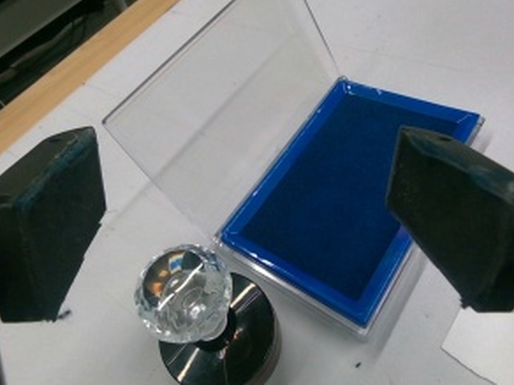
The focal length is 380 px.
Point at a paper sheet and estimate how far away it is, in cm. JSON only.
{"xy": [486, 336], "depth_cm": 15.8}
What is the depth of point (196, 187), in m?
0.21
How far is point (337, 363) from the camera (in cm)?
16.6
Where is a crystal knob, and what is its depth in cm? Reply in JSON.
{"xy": [183, 285], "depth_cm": 13.0}
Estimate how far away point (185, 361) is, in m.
0.16
